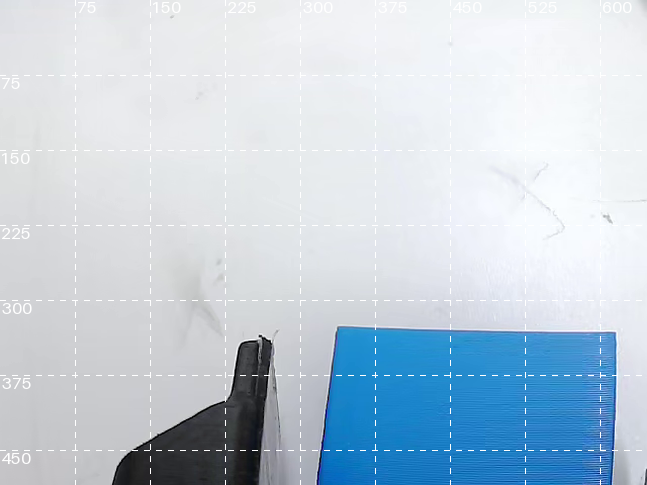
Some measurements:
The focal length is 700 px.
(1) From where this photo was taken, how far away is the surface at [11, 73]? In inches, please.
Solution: 10
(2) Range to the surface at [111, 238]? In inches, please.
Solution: 8
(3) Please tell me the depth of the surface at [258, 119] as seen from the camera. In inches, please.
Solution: 9
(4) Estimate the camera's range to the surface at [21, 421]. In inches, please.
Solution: 7
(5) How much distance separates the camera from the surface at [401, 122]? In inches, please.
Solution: 8
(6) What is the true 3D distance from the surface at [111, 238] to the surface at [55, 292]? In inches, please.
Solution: 1
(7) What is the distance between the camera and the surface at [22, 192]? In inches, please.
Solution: 9
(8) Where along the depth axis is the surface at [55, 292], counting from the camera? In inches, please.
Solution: 8
